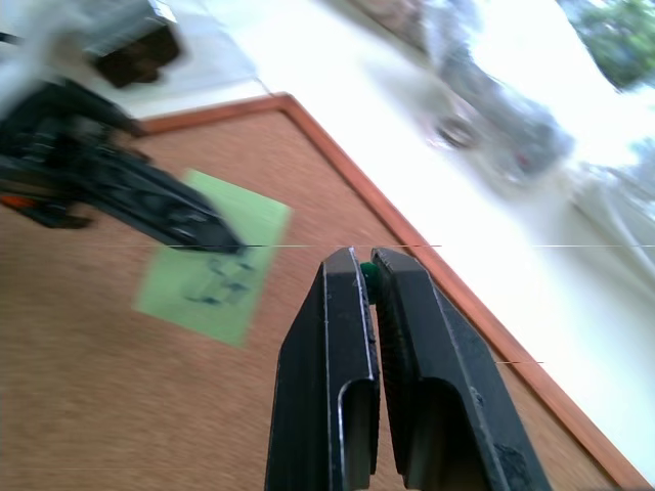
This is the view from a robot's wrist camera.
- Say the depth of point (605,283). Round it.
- 31 cm
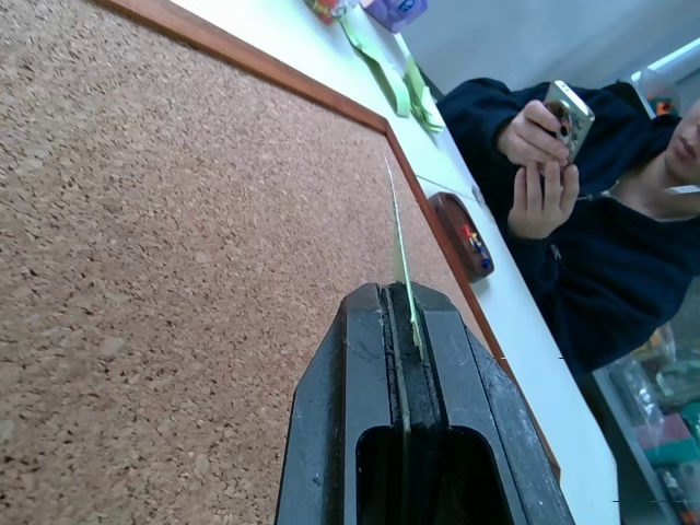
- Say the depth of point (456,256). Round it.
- 36 cm
